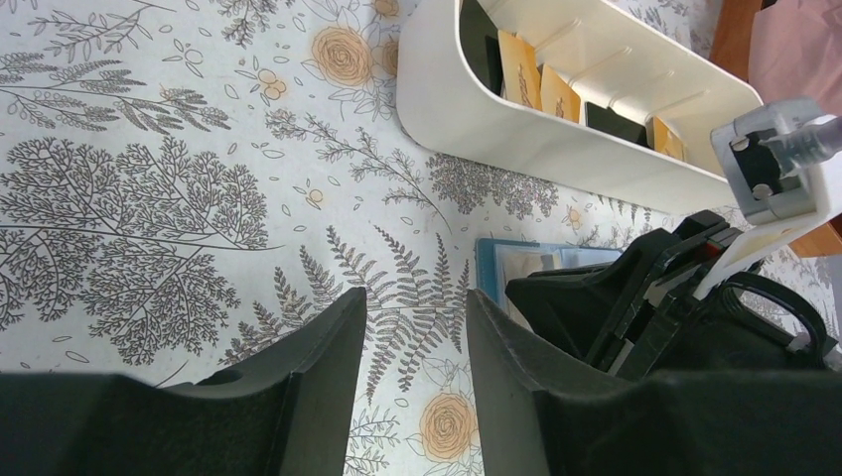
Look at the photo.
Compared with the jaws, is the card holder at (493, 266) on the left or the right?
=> right
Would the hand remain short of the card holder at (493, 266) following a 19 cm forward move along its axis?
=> No
